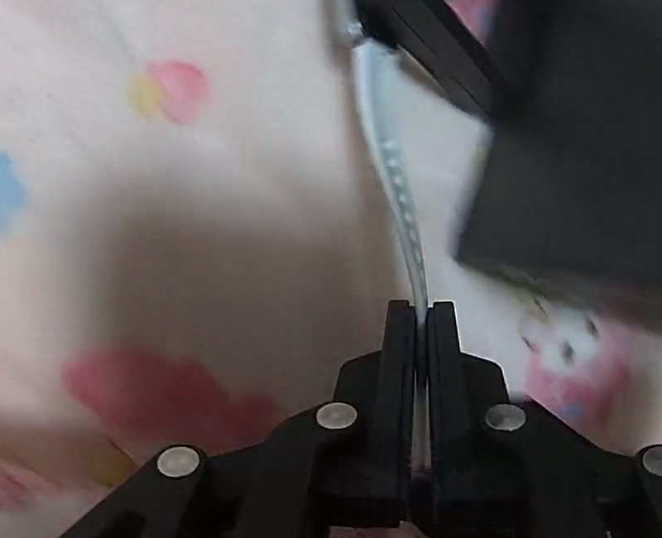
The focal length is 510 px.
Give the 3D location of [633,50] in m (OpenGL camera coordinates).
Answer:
(0.084, 0.060, -0.114)

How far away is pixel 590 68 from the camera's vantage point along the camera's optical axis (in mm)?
127

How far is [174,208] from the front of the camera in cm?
13.1

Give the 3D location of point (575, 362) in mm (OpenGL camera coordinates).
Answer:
(95, -40, -185)

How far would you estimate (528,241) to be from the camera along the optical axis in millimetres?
133

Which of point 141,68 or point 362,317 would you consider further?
point 362,317

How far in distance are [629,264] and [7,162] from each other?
15.7 cm

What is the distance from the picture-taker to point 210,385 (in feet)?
0.461

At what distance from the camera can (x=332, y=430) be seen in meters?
0.080

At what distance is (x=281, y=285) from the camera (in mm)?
143

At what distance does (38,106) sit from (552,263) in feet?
0.464

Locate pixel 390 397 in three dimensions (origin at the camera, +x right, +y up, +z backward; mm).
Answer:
(10, -23, -89)

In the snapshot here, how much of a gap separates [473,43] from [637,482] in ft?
0.389

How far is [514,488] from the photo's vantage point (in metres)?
0.067

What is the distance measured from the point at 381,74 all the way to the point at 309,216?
0.047 metres

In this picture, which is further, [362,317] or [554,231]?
[362,317]

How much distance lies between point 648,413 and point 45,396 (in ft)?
0.809

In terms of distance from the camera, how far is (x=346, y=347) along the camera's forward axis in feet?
0.497

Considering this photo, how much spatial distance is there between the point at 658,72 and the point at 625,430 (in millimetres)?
170

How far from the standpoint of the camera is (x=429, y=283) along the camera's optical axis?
6.31 inches
